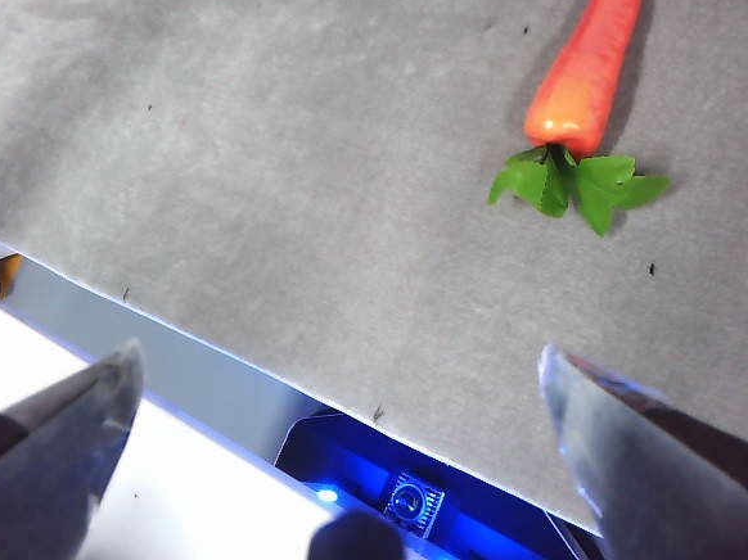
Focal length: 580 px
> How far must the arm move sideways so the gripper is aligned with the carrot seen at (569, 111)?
right: 11.5 cm
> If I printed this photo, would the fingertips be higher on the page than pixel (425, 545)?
yes
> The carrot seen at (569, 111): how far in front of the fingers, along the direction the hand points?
approx. 18.8 cm
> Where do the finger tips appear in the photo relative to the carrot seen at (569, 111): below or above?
below
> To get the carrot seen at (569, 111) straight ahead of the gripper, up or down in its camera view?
up
